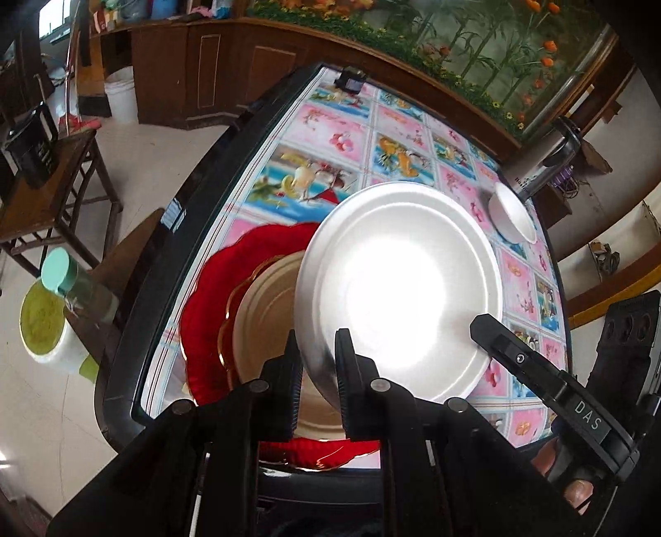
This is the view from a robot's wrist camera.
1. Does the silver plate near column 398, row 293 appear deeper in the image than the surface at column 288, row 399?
Yep
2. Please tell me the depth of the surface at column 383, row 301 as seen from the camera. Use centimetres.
15.4 centimetres
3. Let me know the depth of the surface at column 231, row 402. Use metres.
0.070 metres
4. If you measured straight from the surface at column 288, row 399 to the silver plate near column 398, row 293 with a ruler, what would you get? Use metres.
0.106 metres
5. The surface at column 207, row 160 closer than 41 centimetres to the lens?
Yep
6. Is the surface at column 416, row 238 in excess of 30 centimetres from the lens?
Nope
